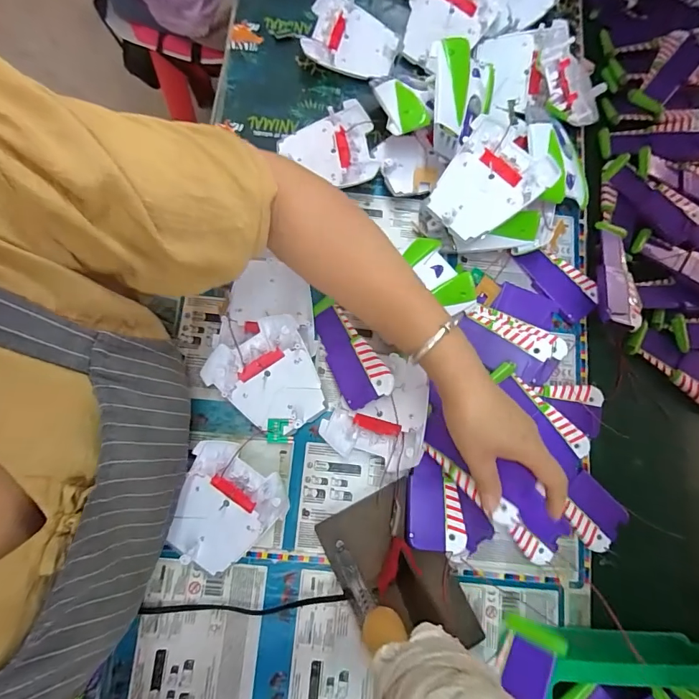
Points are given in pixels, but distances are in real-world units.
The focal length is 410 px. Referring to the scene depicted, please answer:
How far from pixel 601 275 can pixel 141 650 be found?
0.586m

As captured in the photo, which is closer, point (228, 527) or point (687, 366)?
point (228, 527)

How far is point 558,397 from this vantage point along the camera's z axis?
1.378ft

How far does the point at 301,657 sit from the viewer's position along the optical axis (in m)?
0.377

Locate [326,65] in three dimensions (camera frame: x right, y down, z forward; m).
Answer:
(-0.027, -0.332, 0.479)

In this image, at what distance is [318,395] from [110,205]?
9.68 inches

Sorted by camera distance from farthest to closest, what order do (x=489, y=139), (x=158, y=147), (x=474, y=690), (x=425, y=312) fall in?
(x=489, y=139) → (x=425, y=312) → (x=158, y=147) → (x=474, y=690)

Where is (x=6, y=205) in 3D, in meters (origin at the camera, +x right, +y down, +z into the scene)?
(-0.153, -0.064, 0.182)

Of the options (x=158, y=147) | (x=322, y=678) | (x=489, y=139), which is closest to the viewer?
(x=158, y=147)

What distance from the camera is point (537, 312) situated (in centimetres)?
43.9

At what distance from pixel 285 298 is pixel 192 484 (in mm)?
203

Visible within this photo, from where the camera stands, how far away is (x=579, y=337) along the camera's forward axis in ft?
1.466

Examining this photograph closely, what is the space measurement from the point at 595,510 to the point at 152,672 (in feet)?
1.455

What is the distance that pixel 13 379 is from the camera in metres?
0.197

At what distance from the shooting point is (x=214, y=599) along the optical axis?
0.382 meters

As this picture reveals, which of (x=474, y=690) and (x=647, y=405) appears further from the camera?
(x=647, y=405)

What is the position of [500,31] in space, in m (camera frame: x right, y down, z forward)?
(0.178, -0.374, 0.482)

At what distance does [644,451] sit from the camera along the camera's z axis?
0.438 m

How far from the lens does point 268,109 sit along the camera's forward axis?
484 mm

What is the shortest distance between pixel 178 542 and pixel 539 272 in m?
0.462

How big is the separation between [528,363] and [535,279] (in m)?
0.107

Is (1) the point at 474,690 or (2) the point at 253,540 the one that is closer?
(1) the point at 474,690

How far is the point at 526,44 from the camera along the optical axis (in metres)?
0.479
